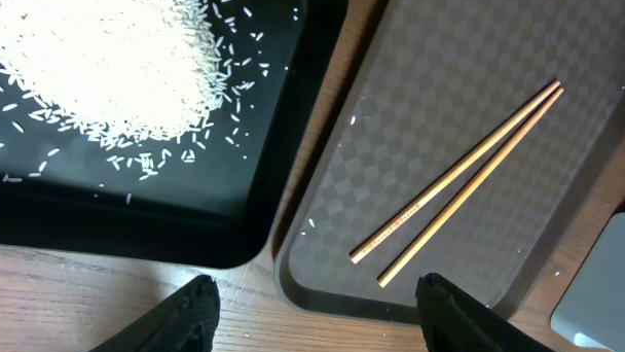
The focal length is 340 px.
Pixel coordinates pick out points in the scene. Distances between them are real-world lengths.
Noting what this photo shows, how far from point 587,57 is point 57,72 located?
1.340ft

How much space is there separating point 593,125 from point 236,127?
1.150 feet

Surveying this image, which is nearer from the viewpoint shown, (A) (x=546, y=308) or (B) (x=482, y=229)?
(B) (x=482, y=229)

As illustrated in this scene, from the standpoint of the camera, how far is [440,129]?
0.27 meters

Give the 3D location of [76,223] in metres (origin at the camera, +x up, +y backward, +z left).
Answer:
(-0.027, -0.191, 0.136)

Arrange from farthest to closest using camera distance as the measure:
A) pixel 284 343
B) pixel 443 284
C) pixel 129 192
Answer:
pixel 284 343 → pixel 129 192 → pixel 443 284

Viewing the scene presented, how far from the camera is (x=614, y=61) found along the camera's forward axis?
1.014 ft

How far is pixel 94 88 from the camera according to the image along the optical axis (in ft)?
0.61

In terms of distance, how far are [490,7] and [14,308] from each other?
0.39 metres

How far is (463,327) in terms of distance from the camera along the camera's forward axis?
0.07 m

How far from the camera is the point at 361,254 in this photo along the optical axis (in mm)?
286

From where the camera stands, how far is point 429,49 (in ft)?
0.80

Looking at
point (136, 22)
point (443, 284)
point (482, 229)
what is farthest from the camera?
point (482, 229)

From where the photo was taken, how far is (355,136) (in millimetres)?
249

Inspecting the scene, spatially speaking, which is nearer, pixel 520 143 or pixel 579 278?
pixel 520 143

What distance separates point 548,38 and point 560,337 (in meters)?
0.41

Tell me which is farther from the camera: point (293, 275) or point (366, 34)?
point (293, 275)

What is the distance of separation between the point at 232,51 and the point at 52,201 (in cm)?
13.9

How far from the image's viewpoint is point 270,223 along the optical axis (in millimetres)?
211

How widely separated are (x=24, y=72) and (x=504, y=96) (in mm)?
333

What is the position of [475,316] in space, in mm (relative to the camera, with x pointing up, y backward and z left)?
(-29, -67, -33)

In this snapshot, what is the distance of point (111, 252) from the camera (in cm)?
18.0

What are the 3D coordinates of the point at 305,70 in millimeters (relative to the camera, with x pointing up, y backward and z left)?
(65, -206, 4)
